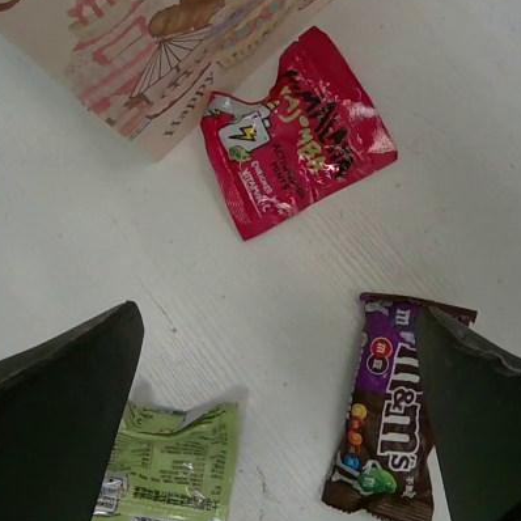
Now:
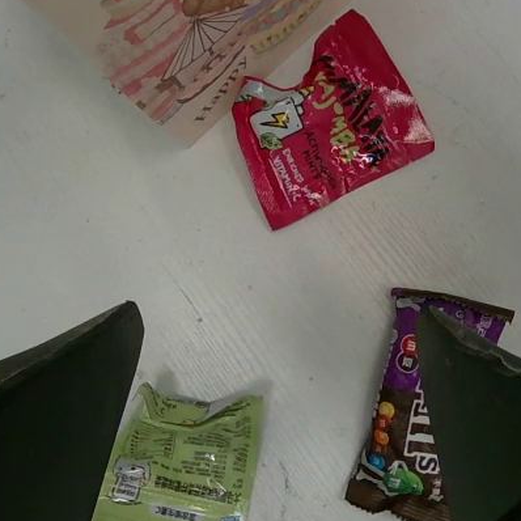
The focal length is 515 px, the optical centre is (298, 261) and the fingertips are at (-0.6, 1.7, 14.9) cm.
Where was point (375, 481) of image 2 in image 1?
[350, 481]
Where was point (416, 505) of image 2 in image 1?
[391, 503]
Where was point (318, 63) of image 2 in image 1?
[283, 78]
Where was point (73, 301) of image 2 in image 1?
[46, 317]
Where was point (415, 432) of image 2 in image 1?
[387, 432]
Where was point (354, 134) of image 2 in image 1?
[320, 145]
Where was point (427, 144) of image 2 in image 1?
[390, 154]
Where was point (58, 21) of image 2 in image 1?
[28, 46]
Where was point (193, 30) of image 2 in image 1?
[159, 50]
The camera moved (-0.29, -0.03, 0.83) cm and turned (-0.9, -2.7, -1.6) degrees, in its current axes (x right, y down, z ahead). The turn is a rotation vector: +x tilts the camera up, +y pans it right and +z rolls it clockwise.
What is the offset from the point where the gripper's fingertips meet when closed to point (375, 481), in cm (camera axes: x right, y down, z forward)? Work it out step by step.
In image 1: (350, 481)
Lens distortion: small
Without the rotation = (350, 481) rotated by (0.9, 2.7, 1.6) degrees = (368, 474)
Shift in x = 368 - 375 = -7 px, too small to triangulate
Depth by eye: about 27.6 cm
Right of the camera = (x - centre x) * depth / focal length = (375 - 298) * 27.6 / 515 = 4.1 cm
Down from the camera = (y - centre y) * depth / focal length = (481 - 261) * 27.6 / 515 = 11.8 cm
From the fingertips = (right, down, depth) - fingertips = (4.1, 11.8, 27.6) - (-0.6, 1.7, 14.9) = (4.7, 10.1, 12.7) cm
Between the fingers? no
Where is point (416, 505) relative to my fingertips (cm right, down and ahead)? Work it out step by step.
In image 1: (391, 503)
Lens distortion: small
Without the rotation = (391, 503) rotated by (0.9, 2.7, 1.6) degrees = (409, 498)
Shift in x = 409 - 416 = -7 px, too small to triangulate
Depth by eye: about 27.0 cm
Right of the camera: about 6.3 cm
Down from the camera: about 12.9 cm
From the fingertips = (right, down, depth) - fingertips = (6.3, 12.9, 27.0) - (-0.6, 1.7, 14.9) = (6.9, 11.2, 12.1) cm
Between the fingers? no
